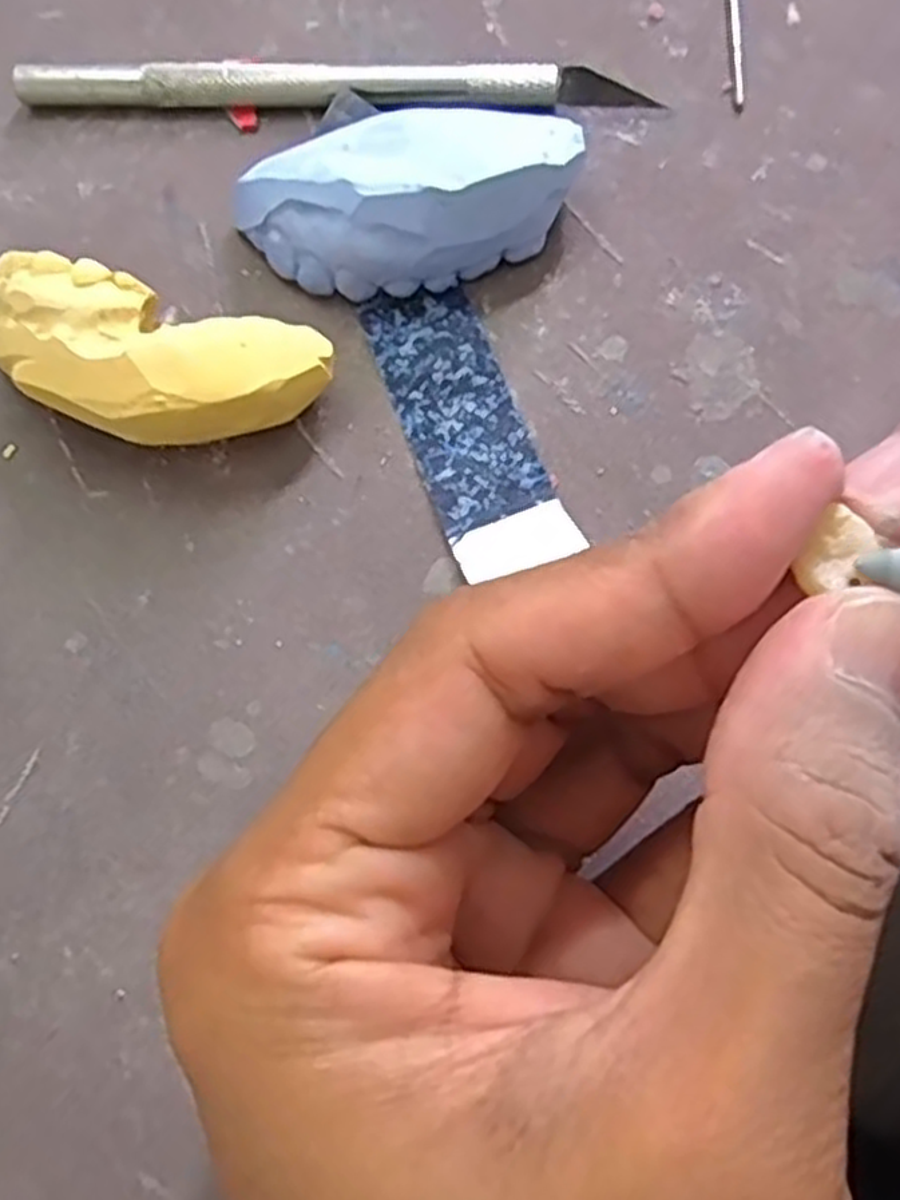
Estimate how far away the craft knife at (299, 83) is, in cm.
20.0
